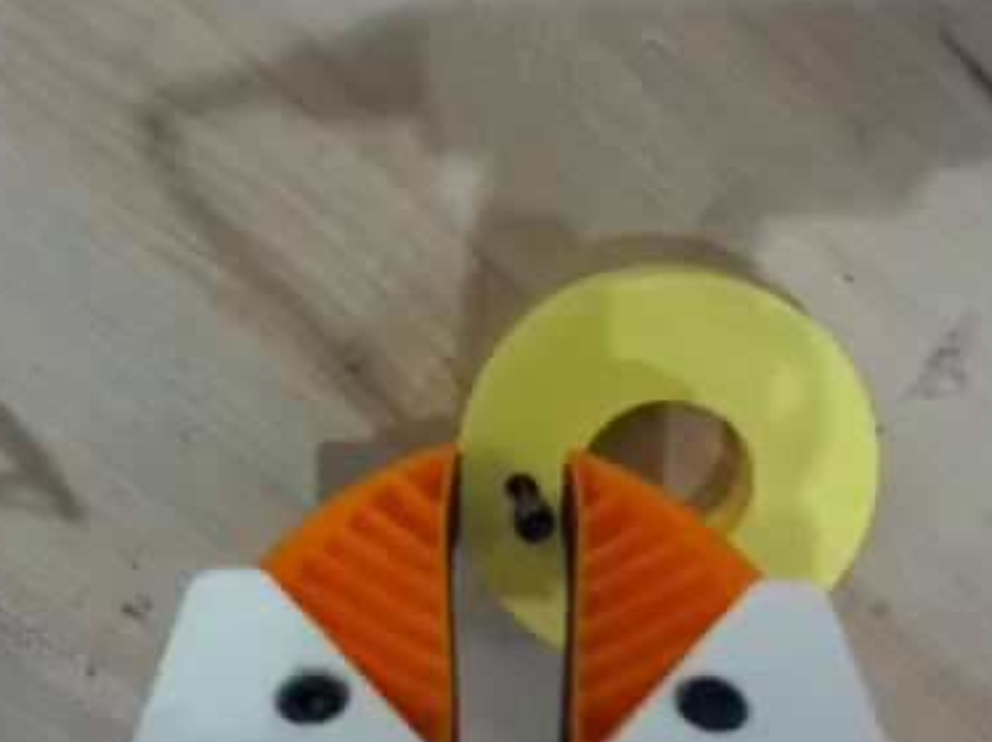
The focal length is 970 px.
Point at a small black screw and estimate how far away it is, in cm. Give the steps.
Location: (526, 502)
Edge pixels: (524, 476), (538, 540)
Apparent size = √((538 − 524)² + (540 − 476)²) = 66 px
Real size ≈ 1.3 cm
Depth = focal length × real size ÷ apparent size = 970 × 1.3 ÷ 66 = 19.1 cm
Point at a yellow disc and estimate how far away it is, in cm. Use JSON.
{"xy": [791, 414], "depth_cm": 19.3}
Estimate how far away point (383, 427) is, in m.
0.22
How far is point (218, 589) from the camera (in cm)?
15.6
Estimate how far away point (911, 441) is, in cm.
22.1
